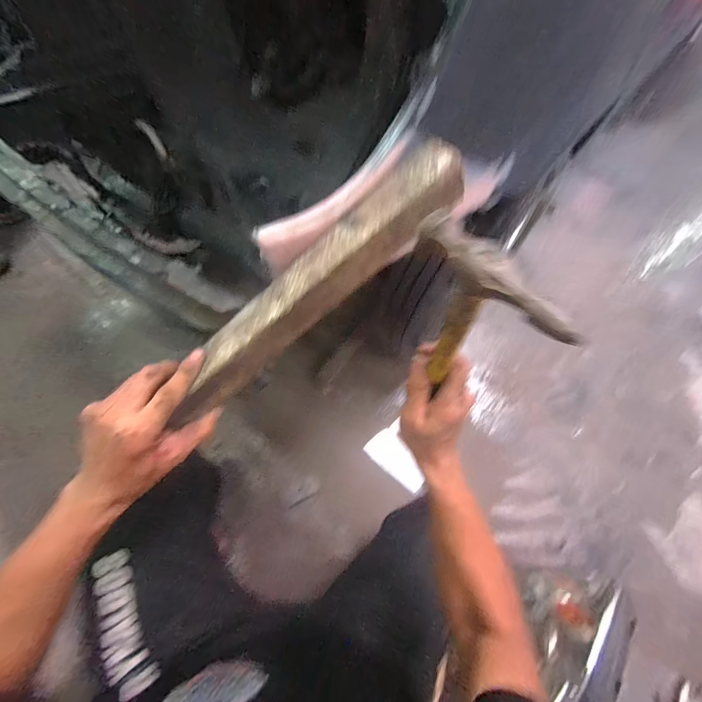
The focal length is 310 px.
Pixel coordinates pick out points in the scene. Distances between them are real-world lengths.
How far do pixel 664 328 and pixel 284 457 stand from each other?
4.470 ft

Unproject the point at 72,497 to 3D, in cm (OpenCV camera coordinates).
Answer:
(-25.0, 13.1, 27.7)

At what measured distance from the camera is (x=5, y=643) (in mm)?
253

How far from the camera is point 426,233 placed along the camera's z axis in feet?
0.64

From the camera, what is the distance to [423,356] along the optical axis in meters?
0.29

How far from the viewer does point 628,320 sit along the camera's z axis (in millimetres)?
1109

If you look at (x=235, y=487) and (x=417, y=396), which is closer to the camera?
(x=417, y=396)

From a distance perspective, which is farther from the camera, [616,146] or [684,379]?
[616,146]

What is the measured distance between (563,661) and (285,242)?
0.83 metres

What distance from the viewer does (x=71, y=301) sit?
3.672 feet

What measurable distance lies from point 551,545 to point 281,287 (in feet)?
3.10

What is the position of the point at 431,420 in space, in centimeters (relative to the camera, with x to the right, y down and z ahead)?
(7.7, 6.7, 29.4)

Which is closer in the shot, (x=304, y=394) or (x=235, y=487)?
(x=235, y=487)

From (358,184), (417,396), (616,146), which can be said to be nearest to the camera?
(358,184)

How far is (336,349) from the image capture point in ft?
3.22

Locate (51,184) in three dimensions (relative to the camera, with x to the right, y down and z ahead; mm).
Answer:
(-420, -234, 434)

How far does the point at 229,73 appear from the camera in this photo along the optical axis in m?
0.38

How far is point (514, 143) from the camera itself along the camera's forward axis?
360 mm

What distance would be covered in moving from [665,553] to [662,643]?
19.4 centimetres

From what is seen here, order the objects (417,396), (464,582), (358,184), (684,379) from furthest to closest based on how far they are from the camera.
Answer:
(684,379)
(464,582)
(417,396)
(358,184)

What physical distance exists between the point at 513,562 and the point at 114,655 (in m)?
0.82

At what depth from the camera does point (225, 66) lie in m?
0.37

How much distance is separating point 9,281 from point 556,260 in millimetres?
2041
